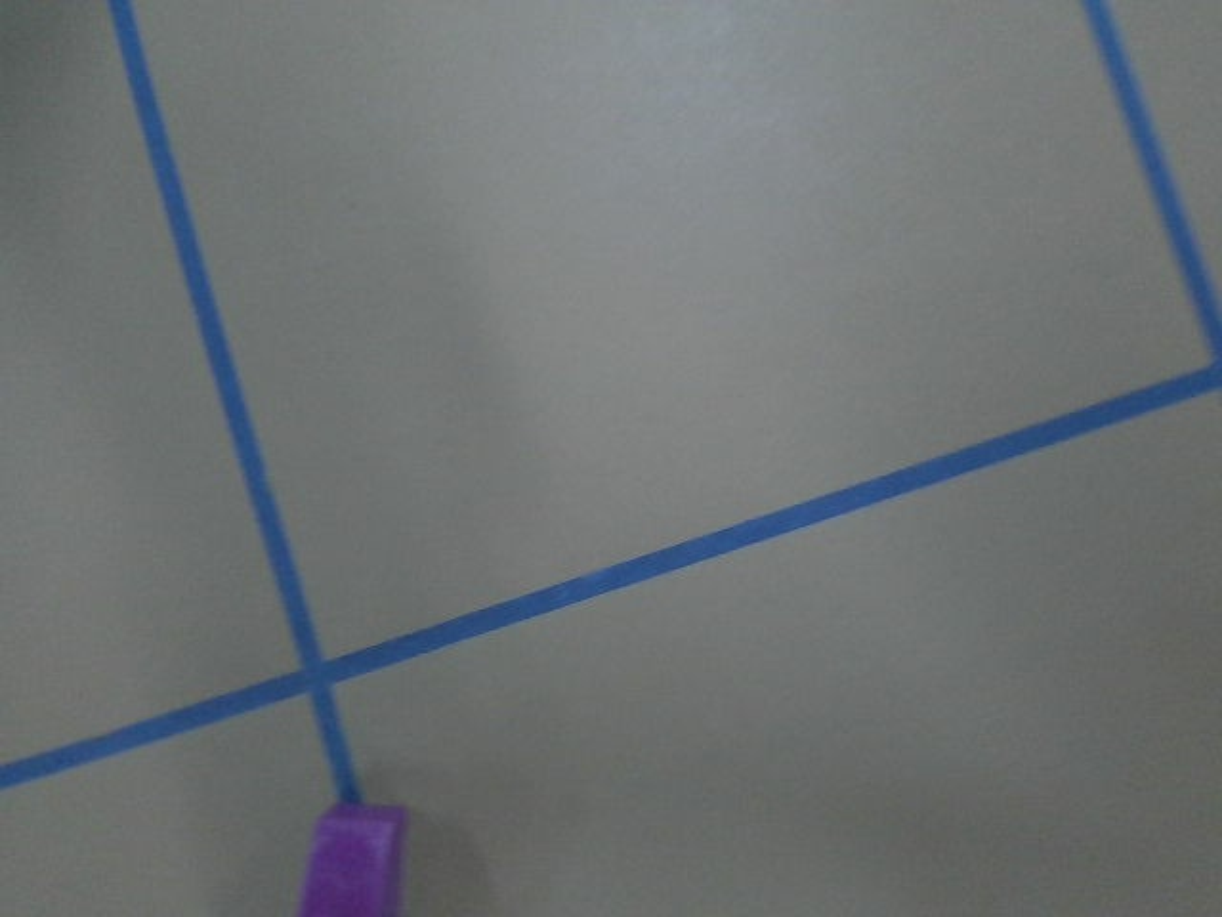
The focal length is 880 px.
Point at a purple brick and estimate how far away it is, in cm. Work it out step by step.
Location: (358, 839)
Opposite edges: (311, 858), (400, 866)
Apparent size = √((400 - 311)² + (866 - 858)²) = 89 px
Real size ≈ 3.3 cm
Distance = focal length · real size / apparent size = 880 · 3.3 / 89 = 32.6 cm
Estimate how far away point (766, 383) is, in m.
0.36
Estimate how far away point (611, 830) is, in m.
0.35
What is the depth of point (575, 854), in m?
0.35
